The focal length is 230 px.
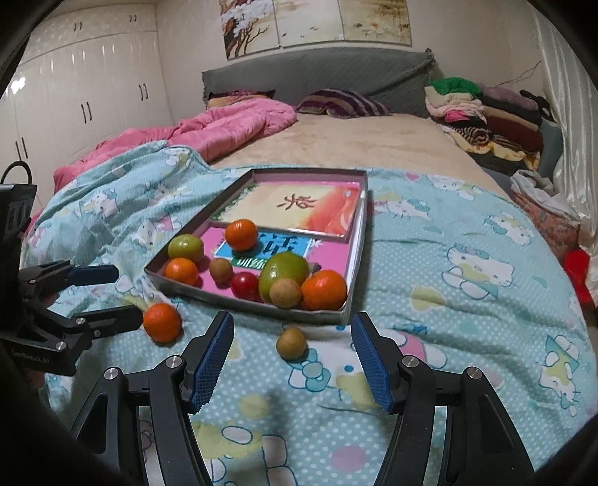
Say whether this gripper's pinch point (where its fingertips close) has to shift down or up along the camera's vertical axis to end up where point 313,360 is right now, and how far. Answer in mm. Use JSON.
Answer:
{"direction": "down", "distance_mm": 43}

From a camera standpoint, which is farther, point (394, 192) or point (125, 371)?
point (394, 192)

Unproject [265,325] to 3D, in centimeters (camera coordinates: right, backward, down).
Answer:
(-2.4, -18.3, 5.7)

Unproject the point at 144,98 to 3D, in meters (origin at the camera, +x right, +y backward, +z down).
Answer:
(-1.724, -1.763, -1.812)

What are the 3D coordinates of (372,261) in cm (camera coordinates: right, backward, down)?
(8.5, -24.1, 0.5)

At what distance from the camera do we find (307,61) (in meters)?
1.442

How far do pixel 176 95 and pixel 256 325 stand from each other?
3071 millimetres

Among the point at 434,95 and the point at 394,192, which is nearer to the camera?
the point at 394,192

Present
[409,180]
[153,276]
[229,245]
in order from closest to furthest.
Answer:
[153,276], [229,245], [409,180]

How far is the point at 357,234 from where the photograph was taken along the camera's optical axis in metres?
0.276

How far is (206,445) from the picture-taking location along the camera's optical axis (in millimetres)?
116

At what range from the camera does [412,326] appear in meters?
0.160

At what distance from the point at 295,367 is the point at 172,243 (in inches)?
7.93

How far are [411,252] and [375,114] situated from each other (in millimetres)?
1382

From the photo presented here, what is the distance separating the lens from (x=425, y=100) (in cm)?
130.9

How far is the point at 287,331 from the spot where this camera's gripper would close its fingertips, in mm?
45

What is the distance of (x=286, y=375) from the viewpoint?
15.5 centimetres

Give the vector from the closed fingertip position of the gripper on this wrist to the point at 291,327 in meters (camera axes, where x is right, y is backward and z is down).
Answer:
(-0.004, -0.046, 0.019)

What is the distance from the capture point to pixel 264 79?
5.306 feet

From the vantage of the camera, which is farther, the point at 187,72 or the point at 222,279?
the point at 187,72

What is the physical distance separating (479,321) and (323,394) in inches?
5.96

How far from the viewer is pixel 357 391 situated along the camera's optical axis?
0.132 meters

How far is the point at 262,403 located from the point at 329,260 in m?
0.161

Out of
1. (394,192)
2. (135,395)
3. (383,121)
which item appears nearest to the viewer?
(135,395)

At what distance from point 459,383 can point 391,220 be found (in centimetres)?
26.6

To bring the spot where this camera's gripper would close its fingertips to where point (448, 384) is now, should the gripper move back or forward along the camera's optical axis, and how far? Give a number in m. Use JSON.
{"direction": "back", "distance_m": 0.068}

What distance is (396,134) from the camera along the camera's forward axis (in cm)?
77.2
